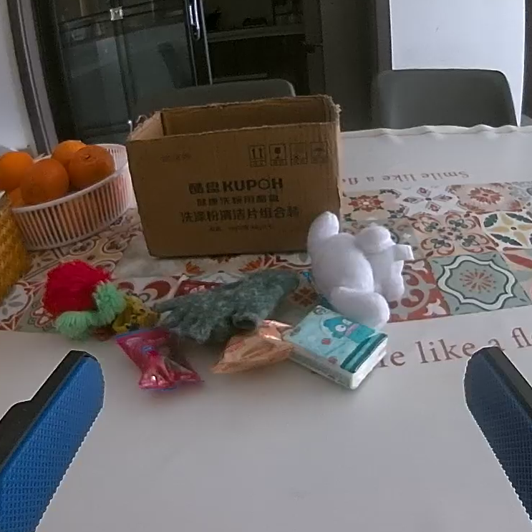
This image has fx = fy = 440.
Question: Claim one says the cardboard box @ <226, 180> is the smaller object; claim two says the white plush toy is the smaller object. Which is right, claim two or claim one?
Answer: claim two

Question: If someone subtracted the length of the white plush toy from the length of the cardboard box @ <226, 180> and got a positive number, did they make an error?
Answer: no

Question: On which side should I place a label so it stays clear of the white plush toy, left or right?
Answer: left

